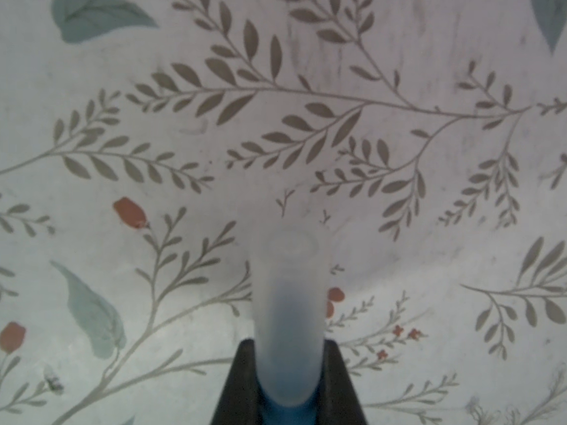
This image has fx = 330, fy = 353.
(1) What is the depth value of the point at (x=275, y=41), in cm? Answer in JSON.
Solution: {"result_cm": 8.5}
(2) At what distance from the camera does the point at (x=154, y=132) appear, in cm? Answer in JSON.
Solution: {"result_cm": 8.9}
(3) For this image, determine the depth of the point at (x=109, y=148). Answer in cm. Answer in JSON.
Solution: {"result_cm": 8.9}
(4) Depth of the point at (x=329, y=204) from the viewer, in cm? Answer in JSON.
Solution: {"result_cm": 10.3}
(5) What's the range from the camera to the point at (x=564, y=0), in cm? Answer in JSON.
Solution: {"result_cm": 9.1}
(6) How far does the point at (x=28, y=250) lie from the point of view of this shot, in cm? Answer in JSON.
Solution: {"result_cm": 9.6}
